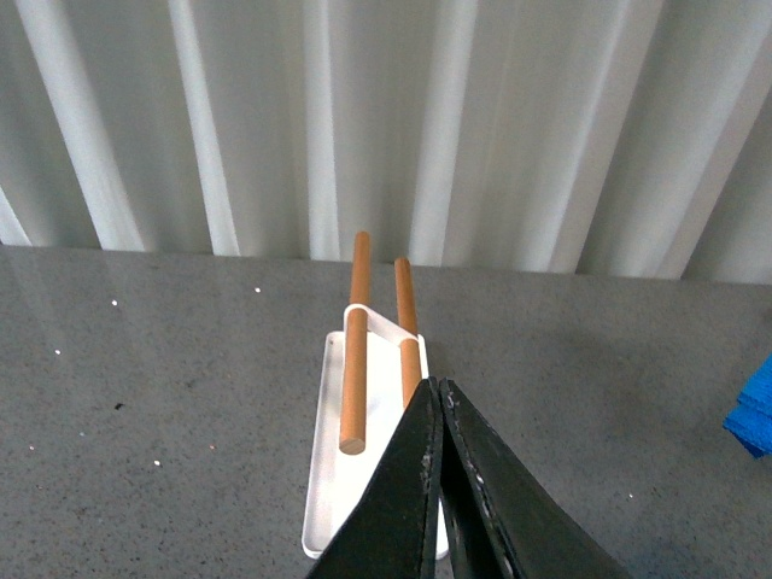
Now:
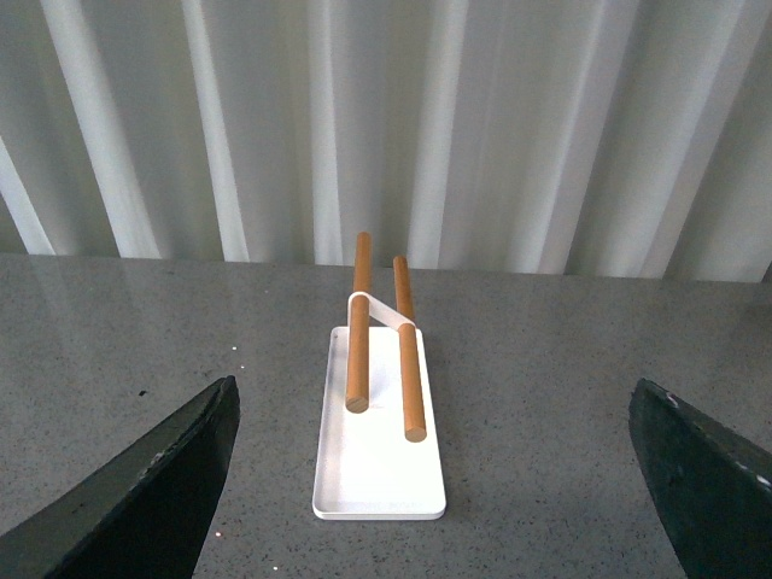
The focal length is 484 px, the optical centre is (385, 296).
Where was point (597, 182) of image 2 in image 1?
[614, 176]
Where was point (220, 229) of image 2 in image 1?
[208, 221]
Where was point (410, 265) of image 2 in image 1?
[412, 263]
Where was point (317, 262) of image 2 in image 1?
[313, 257]
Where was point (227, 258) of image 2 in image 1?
[216, 252]
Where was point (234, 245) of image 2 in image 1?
[224, 238]
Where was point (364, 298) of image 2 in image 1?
[362, 312]
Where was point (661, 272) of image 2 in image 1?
[679, 272]
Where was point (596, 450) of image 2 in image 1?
[614, 477]
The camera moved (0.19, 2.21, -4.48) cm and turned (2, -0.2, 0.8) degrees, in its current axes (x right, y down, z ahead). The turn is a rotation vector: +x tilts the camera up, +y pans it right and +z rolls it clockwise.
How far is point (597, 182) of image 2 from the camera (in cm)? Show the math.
Same point in image 1: (614, 176)
Lens distortion: small
With the camera's turn undone = (614, 176) rotated by (-2, 0.2, -0.8) degrees = (613, 190)
Parallax in x = 613 - 597 = 16 px
Pixels from centre = 613 - 385 = 228 px
Depth = (focal length * move right - pixels from centre * move ahead) / parallax = (484 * 0.19 - 228 * (-4.48)) / 16 = (91.96 - (-1021.44)) / 16 = 1113.4 / 16 = 69.6 cm
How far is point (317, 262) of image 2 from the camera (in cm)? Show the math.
Same point in image 1: (313, 257)
Lens distortion: small
With the camera's turn undone = (313, 257) rotated by (-2, 0.2, -0.8) degrees = (314, 275)
Parallax in y = 275 - 262 = 13 px
Pixels from centre = 275 - 296 = -21 px
Depth = (focal length * move down - pixels from centre * move ahead) / parallax = (484 * 2.21 - (-21) * (-4.48)) / 13 = (1069.64 - 94.08) / 13 = 975.56 / 13 = 75.0 cm
